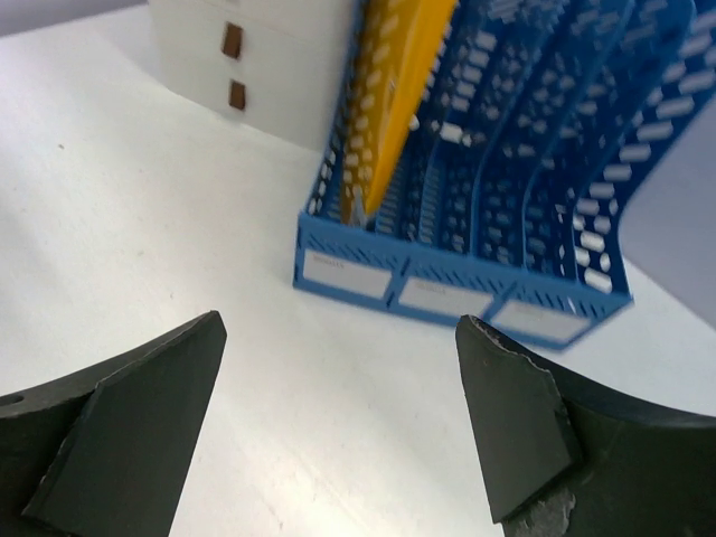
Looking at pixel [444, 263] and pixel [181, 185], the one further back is pixel [181, 185].
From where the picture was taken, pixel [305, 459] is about 39.3 cm away.
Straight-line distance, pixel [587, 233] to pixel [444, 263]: 20.0 cm.
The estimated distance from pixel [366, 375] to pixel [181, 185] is 32.1 cm.
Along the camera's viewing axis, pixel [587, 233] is 48.7 cm out.
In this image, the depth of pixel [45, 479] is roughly 6.5 cm.
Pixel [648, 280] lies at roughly 56.7 cm from the camera.
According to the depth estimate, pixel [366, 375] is 44.2 cm from the camera.
